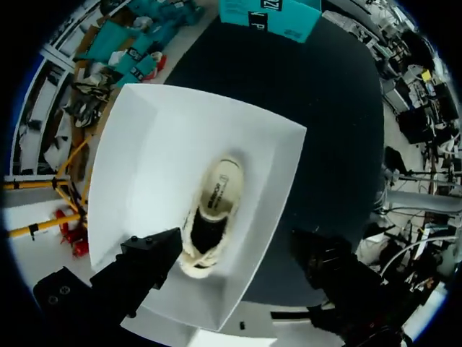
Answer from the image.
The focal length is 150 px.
With the camera turning leftward, would whatever is at the centre of the current view leave the shot earlier or later than the white shoebox?
earlier

Scanning the photo from top to bottom, which of the white shoebox or the cream shoe would you reach last?
the cream shoe

Treating the picture as a map oriented with south at the top, which is further south: the cream shoe or the white shoebox?
the white shoebox

Where would you grab the white shoebox, its left or right side, to pull it in toward the middle of the image?
right

